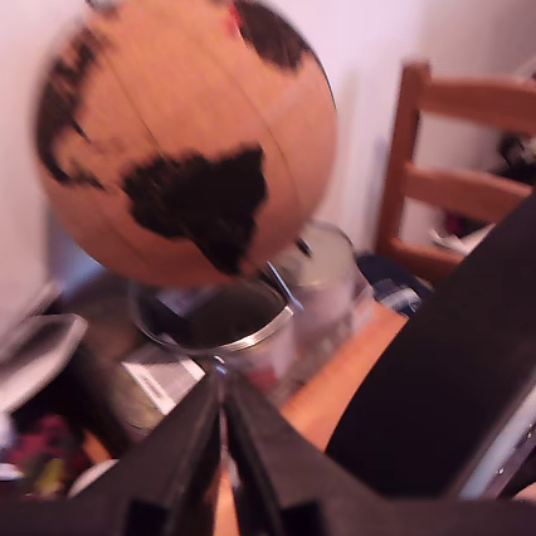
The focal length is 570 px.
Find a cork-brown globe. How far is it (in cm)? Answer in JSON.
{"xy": [183, 131], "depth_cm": 34.8}
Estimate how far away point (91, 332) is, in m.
0.57
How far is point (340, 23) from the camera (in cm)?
71.5
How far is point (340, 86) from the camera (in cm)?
77.2
